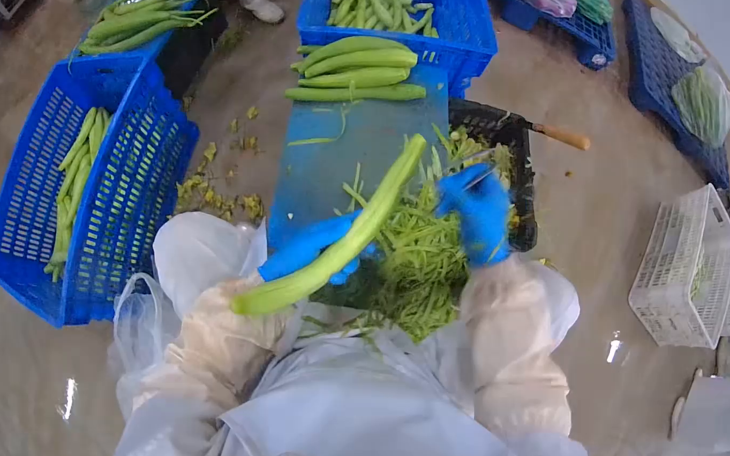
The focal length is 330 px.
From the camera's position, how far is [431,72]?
0.688m

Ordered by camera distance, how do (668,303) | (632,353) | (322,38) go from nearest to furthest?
(322,38) → (668,303) → (632,353)

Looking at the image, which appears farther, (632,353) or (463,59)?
(632,353)

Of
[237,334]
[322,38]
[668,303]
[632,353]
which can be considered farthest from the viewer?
[632,353]

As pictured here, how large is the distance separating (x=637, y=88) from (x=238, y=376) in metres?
1.944

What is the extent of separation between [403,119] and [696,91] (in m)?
1.602

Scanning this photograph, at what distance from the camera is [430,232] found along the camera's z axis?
611 millimetres

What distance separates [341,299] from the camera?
0.865m

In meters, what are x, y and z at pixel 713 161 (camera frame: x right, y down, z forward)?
(1.896, -0.365, 0.983)

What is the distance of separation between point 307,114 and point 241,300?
1.482ft

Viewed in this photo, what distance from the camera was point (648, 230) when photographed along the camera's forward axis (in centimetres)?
104.2

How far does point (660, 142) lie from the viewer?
1124mm

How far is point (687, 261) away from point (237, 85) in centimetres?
173.0

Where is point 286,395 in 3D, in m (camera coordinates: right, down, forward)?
(-0.074, 0.156, 0.272)

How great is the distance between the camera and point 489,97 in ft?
3.686

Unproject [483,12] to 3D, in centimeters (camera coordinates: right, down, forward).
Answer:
(31.7, -59.1, 71.8)

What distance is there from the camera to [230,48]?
105.2 centimetres

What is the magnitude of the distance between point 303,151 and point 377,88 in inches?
7.90

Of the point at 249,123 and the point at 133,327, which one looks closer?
the point at 133,327

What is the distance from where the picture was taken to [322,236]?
40.6cm

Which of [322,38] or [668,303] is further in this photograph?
[668,303]

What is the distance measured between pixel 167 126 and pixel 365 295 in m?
0.747

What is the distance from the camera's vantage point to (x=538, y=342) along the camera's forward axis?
37.4cm
